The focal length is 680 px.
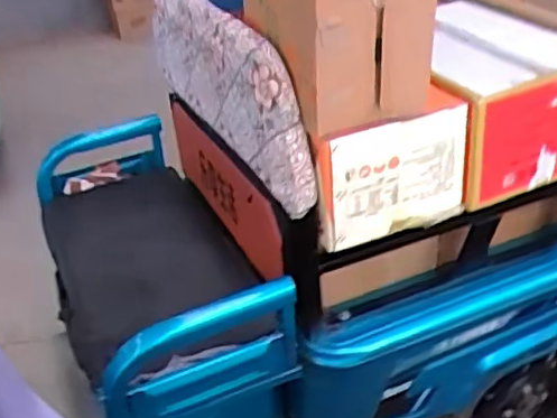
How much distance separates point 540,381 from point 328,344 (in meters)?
0.583

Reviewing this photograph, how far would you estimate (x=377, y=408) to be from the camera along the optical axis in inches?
51.76

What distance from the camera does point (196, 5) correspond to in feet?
4.060

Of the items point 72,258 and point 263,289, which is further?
point 72,258

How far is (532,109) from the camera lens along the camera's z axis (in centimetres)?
111.7

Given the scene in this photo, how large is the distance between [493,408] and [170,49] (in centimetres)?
105.0

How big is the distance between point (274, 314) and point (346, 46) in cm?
44.0

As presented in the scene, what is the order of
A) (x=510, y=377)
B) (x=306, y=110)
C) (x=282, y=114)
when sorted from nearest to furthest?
1. (x=282, y=114)
2. (x=306, y=110)
3. (x=510, y=377)

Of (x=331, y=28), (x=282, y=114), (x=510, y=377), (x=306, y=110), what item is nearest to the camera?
(x=331, y=28)

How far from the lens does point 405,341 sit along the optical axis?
123.1 cm

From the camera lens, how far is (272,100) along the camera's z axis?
1015mm

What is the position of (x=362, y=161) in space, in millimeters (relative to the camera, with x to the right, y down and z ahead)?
(126, -71, 1027)

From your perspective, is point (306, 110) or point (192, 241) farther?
point (192, 241)

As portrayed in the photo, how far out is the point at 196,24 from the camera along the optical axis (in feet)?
3.957

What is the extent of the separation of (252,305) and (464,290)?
1.455 ft

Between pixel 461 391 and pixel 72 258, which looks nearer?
pixel 461 391

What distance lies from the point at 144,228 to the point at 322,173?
684mm

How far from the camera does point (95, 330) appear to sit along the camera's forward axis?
4.695 ft

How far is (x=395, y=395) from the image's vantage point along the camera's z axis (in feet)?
4.291

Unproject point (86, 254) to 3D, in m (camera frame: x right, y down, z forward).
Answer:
(-0.438, 0.105, 1.547)

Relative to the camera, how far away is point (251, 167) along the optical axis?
119.0cm

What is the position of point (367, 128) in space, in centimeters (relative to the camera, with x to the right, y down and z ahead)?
(12.9, -11.8, 99.8)

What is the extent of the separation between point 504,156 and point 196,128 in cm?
63.1
